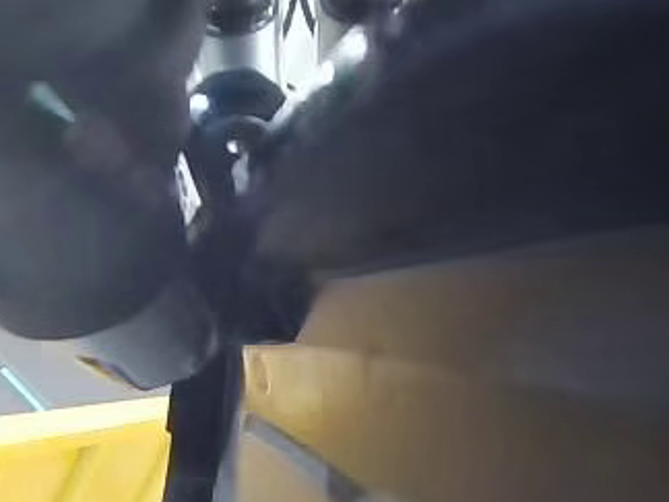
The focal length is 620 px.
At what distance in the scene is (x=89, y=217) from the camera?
0.271ft

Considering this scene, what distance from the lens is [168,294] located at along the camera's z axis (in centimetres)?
10.5

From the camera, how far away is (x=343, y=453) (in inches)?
4.29

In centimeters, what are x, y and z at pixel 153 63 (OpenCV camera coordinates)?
(-2.3, -2.4, 7.9)

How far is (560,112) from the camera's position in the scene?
8.2cm

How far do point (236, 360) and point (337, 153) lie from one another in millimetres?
64

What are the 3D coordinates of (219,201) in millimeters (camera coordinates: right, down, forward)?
(-25, -11, 131)

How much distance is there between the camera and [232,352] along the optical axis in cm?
14.0

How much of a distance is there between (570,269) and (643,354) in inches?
0.58

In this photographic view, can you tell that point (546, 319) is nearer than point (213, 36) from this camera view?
Yes

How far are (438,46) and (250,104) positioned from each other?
0.253ft

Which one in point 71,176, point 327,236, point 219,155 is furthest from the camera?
point 219,155

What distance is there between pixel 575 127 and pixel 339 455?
0.066 meters

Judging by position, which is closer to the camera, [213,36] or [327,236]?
[327,236]

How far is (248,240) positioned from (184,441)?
2.24 inches

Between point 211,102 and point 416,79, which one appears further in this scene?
point 211,102

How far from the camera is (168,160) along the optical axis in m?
0.088

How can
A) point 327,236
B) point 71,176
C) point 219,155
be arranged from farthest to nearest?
point 219,155 → point 327,236 → point 71,176

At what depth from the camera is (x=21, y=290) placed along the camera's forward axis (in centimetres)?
8.9

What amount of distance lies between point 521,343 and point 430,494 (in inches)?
1.02

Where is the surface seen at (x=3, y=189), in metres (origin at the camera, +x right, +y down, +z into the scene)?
(-0.040, -0.007, 0.073)

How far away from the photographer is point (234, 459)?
0.448 ft

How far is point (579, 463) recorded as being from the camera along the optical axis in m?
0.080
